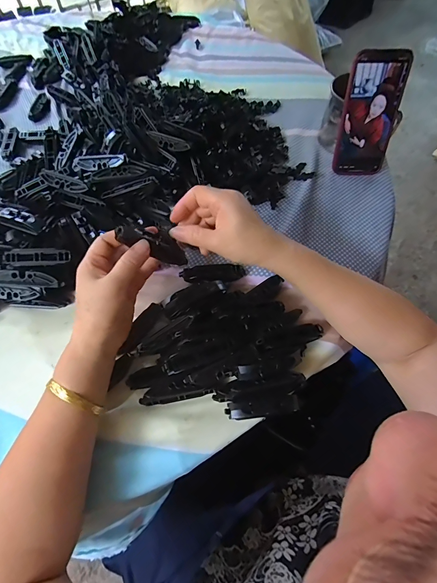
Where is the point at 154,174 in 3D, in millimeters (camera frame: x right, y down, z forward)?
(-82, -151, 412)

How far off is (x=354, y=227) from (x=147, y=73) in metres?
0.560

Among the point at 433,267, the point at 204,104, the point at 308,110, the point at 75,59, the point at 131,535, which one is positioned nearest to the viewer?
the point at 131,535

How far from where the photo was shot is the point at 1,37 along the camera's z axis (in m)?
0.806

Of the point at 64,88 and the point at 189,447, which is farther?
the point at 64,88

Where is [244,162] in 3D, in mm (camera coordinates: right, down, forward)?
(41, -207, 513)

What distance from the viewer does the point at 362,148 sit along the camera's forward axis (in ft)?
1.629

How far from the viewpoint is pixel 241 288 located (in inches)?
15.98

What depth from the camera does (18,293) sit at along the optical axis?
1.222 ft

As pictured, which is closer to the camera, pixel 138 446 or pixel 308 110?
pixel 138 446

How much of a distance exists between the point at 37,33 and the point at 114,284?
886 millimetres

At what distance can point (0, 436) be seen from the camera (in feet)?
1.068

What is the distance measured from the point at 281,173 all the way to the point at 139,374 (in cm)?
36.9

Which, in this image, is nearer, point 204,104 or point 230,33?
point 204,104

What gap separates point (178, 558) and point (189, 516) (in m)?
0.148

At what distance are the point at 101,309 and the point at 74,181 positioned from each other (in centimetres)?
21.5

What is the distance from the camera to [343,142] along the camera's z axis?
491mm

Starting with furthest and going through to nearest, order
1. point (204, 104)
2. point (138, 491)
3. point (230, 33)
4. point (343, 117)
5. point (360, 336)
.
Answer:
point (230, 33)
point (204, 104)
point (343, 117)
point (360, 336)
point (138, 491)

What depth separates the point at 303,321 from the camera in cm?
37.9

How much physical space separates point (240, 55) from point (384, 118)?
1.398 ft

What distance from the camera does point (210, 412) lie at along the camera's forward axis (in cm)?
33.0

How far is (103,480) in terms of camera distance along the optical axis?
30.5 centimetres

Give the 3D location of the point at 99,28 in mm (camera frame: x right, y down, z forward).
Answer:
(-258, -568, 692)
